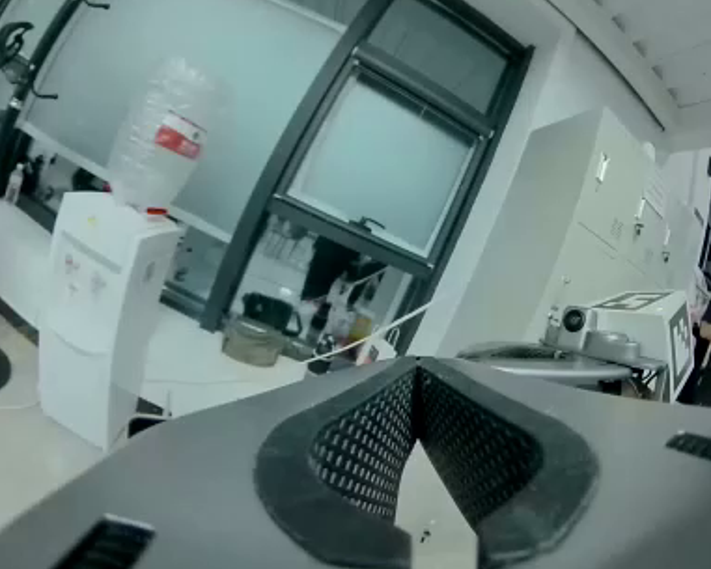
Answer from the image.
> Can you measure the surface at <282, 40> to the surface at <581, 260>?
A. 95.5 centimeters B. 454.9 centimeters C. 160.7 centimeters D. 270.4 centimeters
C
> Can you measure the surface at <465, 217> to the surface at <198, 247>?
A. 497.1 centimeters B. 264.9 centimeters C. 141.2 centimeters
C
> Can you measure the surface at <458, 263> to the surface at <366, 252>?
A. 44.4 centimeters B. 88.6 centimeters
A
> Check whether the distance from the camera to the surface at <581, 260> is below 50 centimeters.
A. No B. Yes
A
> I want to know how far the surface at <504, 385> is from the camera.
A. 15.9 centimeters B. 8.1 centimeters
B
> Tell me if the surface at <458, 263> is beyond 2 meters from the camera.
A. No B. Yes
A
